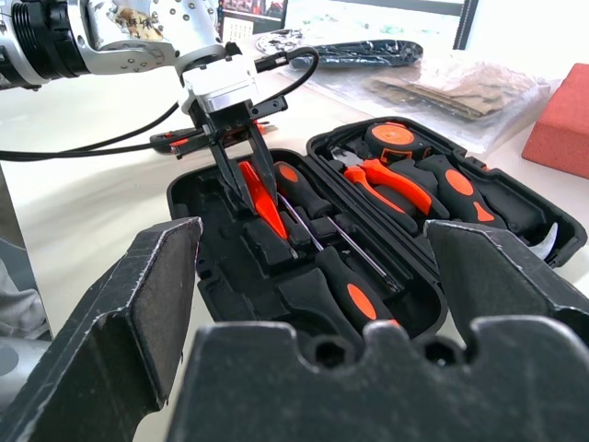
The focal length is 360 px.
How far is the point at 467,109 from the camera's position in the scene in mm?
465

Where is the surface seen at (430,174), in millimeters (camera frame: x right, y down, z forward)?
(130, -41, 339)

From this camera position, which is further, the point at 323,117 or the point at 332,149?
the point at 323,117

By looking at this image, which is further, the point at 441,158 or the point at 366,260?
the point at 441,158

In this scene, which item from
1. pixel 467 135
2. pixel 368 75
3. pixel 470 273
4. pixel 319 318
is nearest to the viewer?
pixel 470 273

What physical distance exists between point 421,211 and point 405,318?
0.107m

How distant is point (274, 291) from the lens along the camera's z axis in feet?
0.834

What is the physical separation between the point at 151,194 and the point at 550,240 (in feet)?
1.155

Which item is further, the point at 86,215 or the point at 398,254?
the point at 86,215

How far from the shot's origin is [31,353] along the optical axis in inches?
15.60

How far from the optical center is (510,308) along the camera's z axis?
0.216 feet

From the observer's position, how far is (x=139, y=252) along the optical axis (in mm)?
70

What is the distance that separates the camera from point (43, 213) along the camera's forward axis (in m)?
0.349

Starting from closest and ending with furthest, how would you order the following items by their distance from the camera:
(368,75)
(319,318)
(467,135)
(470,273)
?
(470,273), (319,318), (467,135), (368,75)

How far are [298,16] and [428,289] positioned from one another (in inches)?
44.81

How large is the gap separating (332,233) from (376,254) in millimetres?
38

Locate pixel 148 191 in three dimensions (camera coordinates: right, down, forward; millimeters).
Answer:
(-146, -27, 373)

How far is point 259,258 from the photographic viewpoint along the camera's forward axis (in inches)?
11.02

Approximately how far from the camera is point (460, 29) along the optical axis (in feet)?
2.890

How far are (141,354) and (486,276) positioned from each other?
0.067 metres

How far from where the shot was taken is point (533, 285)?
6.1 centimetres

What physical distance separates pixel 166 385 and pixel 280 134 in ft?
1.370

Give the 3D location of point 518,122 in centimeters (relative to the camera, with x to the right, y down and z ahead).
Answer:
(29.8, -12.6, 47.3)
